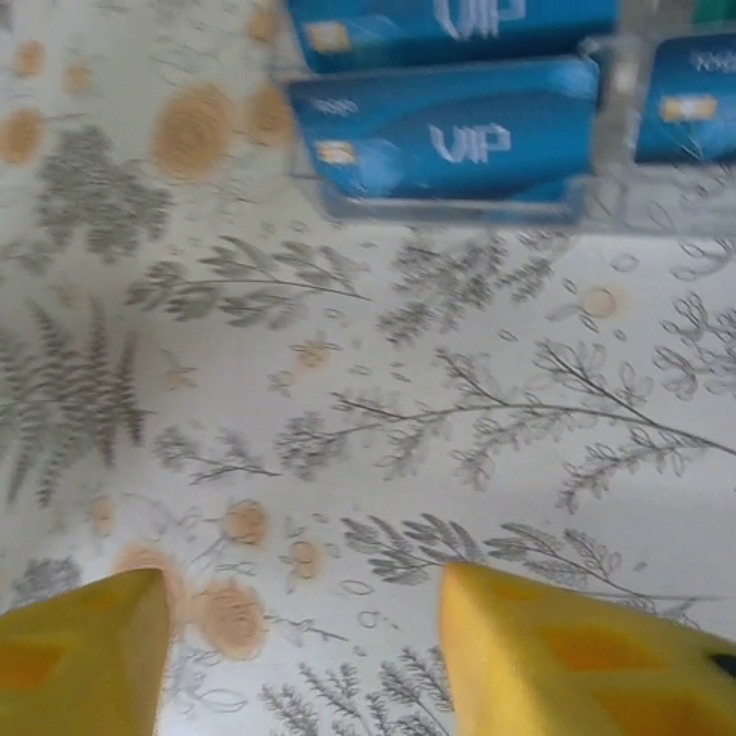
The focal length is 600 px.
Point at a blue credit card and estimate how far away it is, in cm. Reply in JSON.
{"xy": [482, 131], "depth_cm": 16.7}
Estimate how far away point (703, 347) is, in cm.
16.9
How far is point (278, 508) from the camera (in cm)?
22.5
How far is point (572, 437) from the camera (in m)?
0.18
